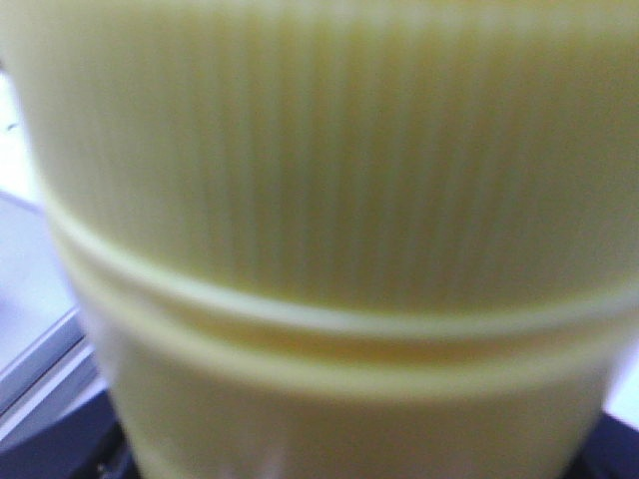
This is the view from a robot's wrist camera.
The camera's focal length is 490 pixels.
### what is distance of point column 618, row 137 to the camera
(Unit: cm) Leave out the unit.
5.2

### hey which is further back, point column 550, row 308 or point column 24, row 333
point column 24, row 333

### Tell me how far it is between point column 24, row 333 and point column 618, row 137. (Unit: cm) Leave out the unit.
21.8

### How far is point column 519, row 432 from where the picture was taken? (Unit: cm) Leave out the unit.
7.0

### At what distance from the camera does point column 454, row 442 appear? (Unit: cm) Leave out the unit.
6.6

### How far is point column 454, row 442 to point column 519, row 355? (Unit: cm) Leave out the unit.
1.5

### Distance from camera to point column 519, row 355: does it exceed 15 centimetres?
no

### Camera-to-point column 94, row 419 range? (Unit: cm) Leave out the unit.
5.7

